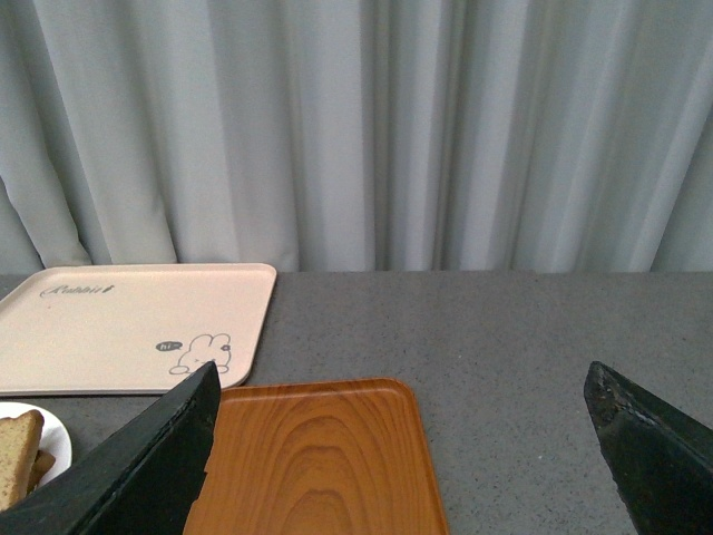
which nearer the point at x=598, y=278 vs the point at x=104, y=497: The point at x=104, y=497
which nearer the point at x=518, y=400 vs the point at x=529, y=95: The point at x=518, y=400
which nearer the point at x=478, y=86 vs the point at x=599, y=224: The point at x=478, y=86
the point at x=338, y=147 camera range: 61.6 centimetres
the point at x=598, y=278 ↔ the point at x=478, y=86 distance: 34.5 centimetres
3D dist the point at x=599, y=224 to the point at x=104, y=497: 76.6 centimetres
